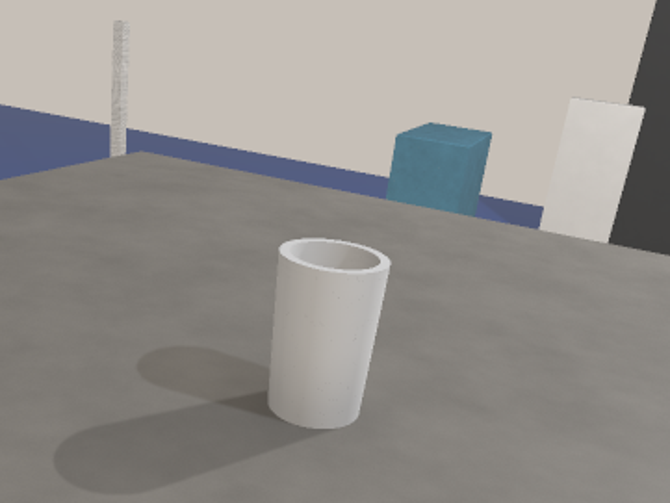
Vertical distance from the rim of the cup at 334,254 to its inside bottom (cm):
7
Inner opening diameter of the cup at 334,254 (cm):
4
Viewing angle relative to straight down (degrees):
74
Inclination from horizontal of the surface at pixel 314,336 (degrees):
88
